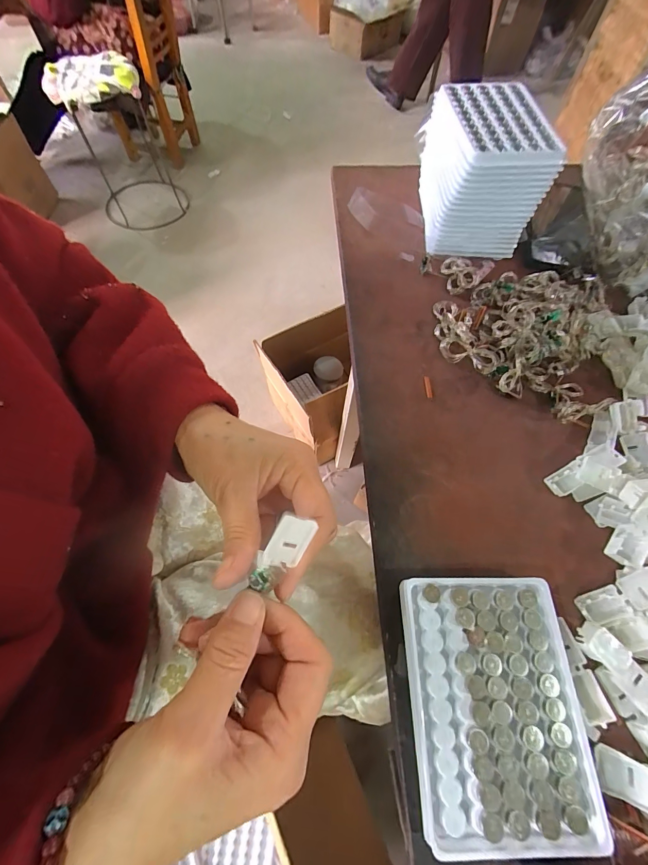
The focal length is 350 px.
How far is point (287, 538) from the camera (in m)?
0.171
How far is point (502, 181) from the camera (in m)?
0.315
